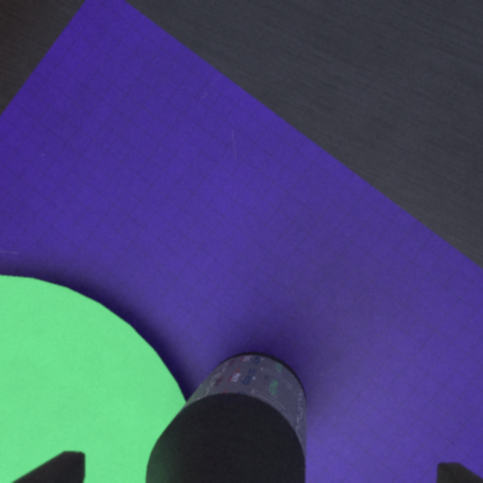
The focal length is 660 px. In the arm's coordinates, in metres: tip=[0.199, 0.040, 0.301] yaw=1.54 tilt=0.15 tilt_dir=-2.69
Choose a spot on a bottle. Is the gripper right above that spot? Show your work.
Bottle: pixel (236, 428)
Where the gripper would land: (293, 322)
Error right in the image ≈ -0.018 m
Error up in the image ≈ -0.026 m
Image right, in the arm's axes = (cos(yaw), sin(yaw)) = (cos(1.54), sin(1.54)) = (0.031, 1.000)
Image up, in the arm's axes = (-sin(yaw), cos(yaw)) = (-1.000, 0.031)
Move = error right · image right + error up · image up = -0.018 · (0.031, 1.000) + (-0.026) · (-1.000, 0.031) = (0.025, -0.019) m
Target = tip + move = (0.199, 0.040) + (0.025, -0.019) = (0.224, 0.021) m
Distance to move = √(0.025² + (-0.019)²) = 0.031 m
Lined up (within 0.02 m)? 0.031 ≥ 0.02, so no
